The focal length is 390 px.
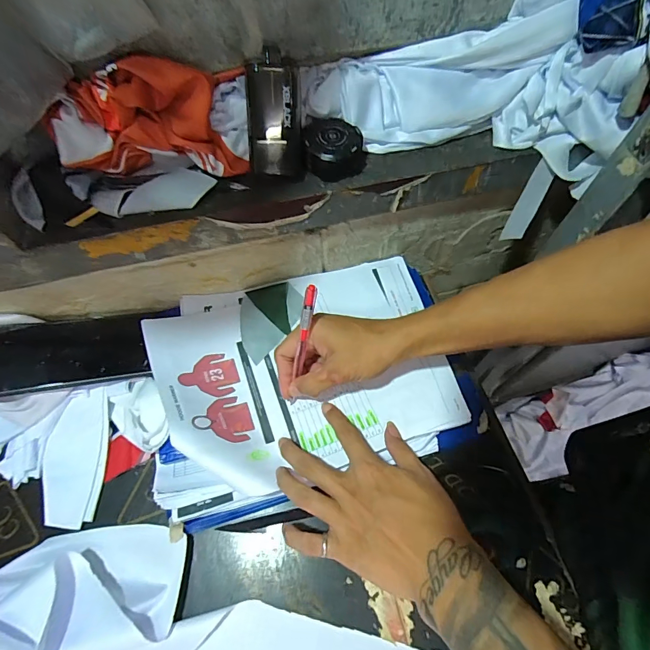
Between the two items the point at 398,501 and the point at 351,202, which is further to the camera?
the point at 351,202

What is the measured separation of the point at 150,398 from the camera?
398 mm

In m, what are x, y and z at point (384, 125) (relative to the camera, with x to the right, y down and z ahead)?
(0.060, -0.200, 0.388)

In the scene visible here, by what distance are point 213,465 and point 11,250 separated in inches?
9.97

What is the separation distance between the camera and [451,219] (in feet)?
1.54

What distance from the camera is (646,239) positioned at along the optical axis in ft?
0.96

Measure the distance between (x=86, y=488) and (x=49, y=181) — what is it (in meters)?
0.30

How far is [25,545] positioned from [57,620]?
9.7 centimetres

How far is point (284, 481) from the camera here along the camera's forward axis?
353 mm

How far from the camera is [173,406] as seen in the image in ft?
1.22

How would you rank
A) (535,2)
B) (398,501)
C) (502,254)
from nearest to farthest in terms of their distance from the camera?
(398,501) → (535,2) → (502,254)

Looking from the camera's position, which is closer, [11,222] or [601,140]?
[11,222]

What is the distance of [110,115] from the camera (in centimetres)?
32.5

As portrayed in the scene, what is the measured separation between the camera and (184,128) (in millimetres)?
329

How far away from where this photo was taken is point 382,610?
1.164ft

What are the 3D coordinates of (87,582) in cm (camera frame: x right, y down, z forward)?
(-21.0, 22.8, 34.3)

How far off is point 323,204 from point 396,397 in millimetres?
213

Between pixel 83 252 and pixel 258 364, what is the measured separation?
0.657 feet

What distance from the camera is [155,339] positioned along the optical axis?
416mm

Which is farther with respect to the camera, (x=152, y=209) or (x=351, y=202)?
(x=351, y=202)

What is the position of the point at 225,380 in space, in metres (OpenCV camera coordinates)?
(-0.108, 0.060, 0.421)

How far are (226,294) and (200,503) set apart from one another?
0.23 m

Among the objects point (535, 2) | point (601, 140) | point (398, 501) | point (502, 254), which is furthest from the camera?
point (502, 254)
